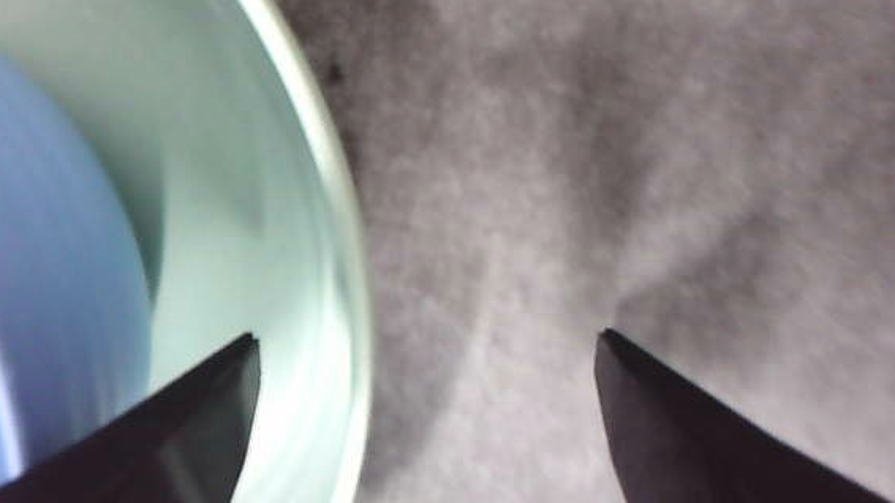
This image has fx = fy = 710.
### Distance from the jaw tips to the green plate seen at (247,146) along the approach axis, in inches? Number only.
1.3

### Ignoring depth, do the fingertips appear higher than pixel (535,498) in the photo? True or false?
True.

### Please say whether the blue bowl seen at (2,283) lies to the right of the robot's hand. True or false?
False.

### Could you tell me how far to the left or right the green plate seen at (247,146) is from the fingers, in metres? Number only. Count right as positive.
-0.037

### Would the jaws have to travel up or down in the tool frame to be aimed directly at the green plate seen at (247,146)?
up

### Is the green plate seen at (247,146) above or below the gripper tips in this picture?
Above.

